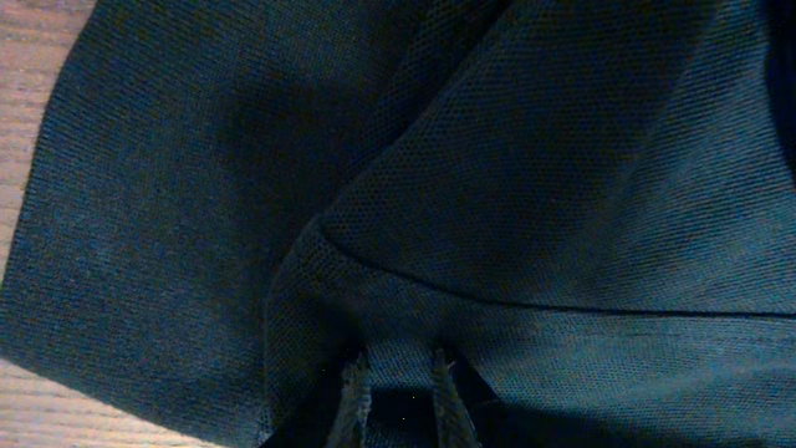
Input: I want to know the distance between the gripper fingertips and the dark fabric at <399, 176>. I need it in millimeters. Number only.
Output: 45
